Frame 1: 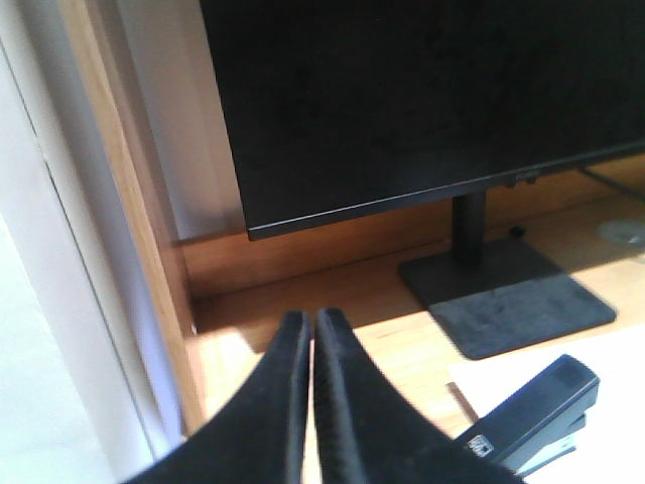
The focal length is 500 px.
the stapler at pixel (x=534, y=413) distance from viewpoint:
33.8 centimeters.
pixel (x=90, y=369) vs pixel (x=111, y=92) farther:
Pixel (x=90, y=369).
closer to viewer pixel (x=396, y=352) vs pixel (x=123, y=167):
Pixel (x=123, y=167).
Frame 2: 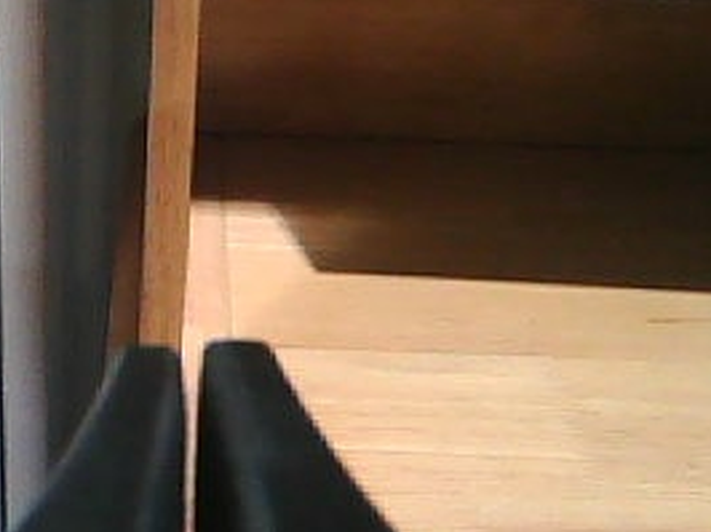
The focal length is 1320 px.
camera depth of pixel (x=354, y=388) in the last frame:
48.4 centimeters.
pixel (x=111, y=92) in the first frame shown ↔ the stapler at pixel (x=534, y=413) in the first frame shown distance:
34.3 centimeters.
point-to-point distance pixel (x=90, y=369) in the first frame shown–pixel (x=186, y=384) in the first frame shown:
8.1 centimeters.
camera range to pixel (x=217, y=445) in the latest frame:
9.8 centimeters.
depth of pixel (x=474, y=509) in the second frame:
43.7 centimeters.
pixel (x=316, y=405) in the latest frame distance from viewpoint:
47.4 centimeters.
